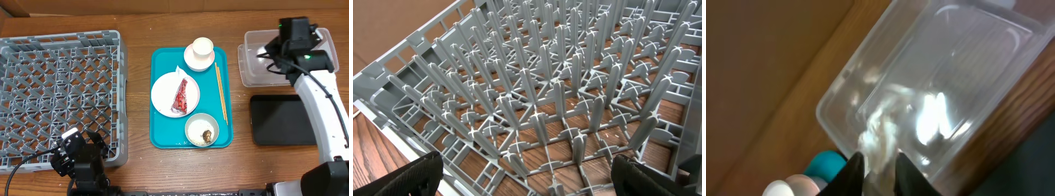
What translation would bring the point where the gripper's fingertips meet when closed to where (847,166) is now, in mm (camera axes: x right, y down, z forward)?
(-13, -5, -19)

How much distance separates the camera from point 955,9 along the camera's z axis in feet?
1.06

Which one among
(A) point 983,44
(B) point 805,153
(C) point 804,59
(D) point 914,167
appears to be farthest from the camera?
(C) point 804,59

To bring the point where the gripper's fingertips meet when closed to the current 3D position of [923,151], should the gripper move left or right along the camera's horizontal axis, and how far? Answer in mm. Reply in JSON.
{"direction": "right", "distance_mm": 75}

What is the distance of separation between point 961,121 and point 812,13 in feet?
1.18

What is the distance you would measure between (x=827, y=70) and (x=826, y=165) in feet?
0.69

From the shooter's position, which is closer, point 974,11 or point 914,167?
point 914,167

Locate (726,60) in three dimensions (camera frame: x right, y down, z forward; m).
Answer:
(-0.271, -0.065, 0.310)

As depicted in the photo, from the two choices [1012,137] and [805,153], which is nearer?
[1012,137]

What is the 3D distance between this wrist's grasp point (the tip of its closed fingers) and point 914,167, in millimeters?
25

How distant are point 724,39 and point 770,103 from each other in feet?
0.58

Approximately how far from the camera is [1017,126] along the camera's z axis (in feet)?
0.84

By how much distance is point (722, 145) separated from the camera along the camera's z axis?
40.5 cm

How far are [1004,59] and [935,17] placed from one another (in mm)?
143

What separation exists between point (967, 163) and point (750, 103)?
45.0cm

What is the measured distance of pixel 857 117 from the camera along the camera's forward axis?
13.94 inches

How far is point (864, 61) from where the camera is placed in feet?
0.93

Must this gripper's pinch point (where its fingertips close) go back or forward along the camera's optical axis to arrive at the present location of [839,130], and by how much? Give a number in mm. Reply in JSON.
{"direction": "forward", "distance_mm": 181}

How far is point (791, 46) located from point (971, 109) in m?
0.38

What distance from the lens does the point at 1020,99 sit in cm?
26.2

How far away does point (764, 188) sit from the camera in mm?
419

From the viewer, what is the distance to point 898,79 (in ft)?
1.11

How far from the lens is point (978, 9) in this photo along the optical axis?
0.30 metres

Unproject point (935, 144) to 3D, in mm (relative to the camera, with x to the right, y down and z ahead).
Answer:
(93, 79, 291)

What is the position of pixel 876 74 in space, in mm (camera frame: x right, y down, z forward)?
(-5, -43, 345)

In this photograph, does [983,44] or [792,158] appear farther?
[792,158]

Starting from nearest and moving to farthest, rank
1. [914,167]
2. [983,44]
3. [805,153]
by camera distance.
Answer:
1. [914,167]
2. [983,44]
3. [805,153]
